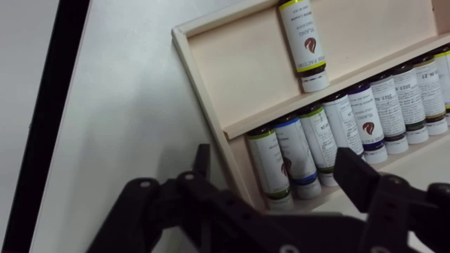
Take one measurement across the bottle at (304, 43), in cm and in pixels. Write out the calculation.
Real size ≈ 2.4 cm
Edges: (290, 47), (319, 39)
Size in pixels = √((319 − 290)² + (47 − 39)²) = 30 px
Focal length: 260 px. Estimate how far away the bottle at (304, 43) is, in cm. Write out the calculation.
Depth = focal length × real size / size in pixels = 260 × 2.4 / 30 = 20.8 cm
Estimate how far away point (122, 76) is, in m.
0.208
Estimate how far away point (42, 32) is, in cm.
19.3
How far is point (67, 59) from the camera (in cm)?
19.9
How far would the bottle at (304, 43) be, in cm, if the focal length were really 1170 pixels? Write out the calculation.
Depth = focal length × real size / size in pixels = 1170 × 2.4 / 30 = 93.6 cm
